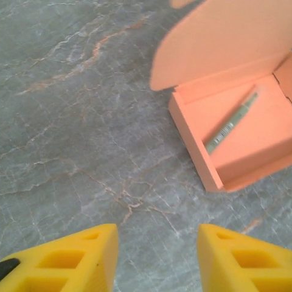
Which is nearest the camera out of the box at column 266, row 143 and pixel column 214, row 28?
Pixel column 214, row 28 sits closer.
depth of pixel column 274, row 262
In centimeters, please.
6.3 centimeters, roughly.
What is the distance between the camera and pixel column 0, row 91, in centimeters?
That's 25.6 centimeters.
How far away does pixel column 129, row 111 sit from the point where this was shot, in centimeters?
That's 26.4 centimeters.
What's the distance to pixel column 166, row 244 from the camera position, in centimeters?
About 23.1 centimeters.
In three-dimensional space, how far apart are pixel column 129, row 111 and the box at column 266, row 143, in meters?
They're about 0.160 meters apart.
